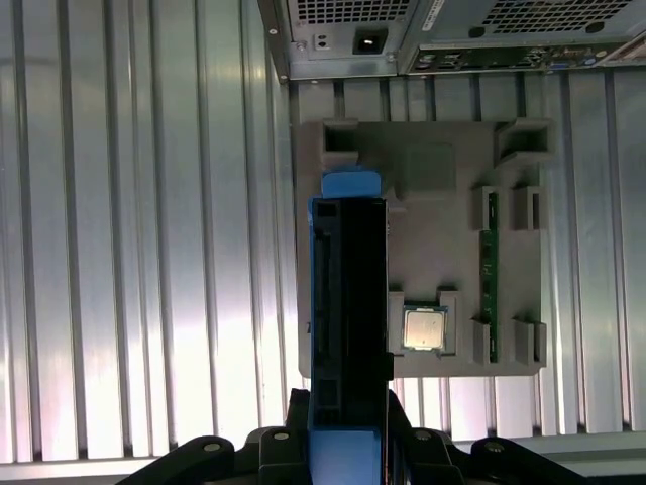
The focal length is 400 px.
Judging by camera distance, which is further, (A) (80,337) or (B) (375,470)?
(A) (80,337)

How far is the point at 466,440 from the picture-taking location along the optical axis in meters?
0.348

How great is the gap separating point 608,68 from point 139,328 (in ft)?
1.539

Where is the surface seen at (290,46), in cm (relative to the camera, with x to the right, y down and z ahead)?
(-2.5, -15.3, 30.3)

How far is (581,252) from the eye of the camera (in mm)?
347

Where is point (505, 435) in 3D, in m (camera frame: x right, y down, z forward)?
(0.160, 0.166, 0.348)

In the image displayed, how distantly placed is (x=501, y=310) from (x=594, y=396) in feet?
0.381

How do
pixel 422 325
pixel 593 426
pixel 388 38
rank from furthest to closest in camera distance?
pixel 593 426, pixel 422 325, pixel 388 38

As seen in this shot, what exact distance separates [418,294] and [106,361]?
27.7cm

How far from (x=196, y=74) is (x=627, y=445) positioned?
0.498 m

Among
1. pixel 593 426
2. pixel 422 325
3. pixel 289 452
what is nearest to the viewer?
pixel 289 452

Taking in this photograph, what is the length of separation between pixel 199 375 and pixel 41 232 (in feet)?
0.608

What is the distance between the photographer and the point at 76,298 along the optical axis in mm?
345

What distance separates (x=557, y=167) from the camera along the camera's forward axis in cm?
34.7

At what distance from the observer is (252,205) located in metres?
0.346

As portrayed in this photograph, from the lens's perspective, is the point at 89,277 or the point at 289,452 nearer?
the point at 289,452

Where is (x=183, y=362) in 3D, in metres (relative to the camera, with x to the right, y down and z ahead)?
(-0.122, 0.100, 0.346)

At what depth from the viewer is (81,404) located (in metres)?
0.347

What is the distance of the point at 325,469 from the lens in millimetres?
112

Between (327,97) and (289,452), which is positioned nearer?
(289,452)

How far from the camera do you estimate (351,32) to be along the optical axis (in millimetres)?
291

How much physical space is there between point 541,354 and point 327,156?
0.765ft

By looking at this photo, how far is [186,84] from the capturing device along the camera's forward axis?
34.5 centimetres
